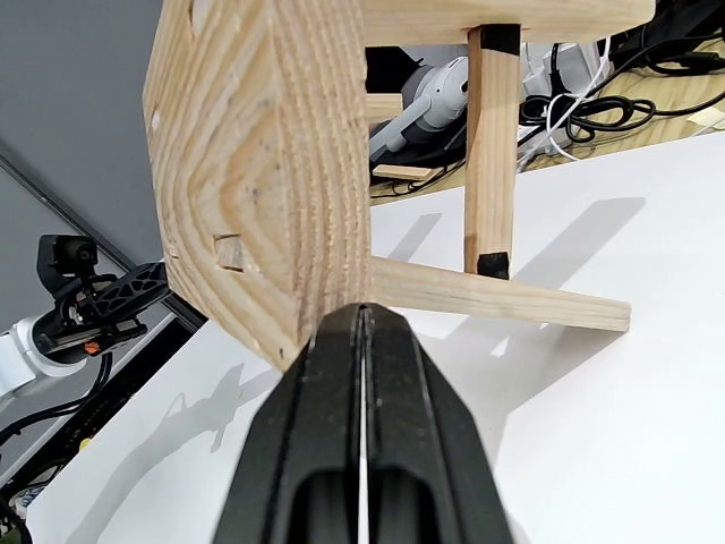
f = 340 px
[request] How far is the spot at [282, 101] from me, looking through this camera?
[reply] 3.6 inches, roughly.
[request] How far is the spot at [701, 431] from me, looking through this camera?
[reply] 6.4 inches, roughly.
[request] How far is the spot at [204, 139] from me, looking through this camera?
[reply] 5.5 inches, roughly.
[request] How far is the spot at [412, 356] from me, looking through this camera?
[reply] 2.9 inches, roughly.
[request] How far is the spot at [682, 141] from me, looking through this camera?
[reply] 12.4 inches, roughly.
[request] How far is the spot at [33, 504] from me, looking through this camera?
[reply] 20.6 inches, roughly.
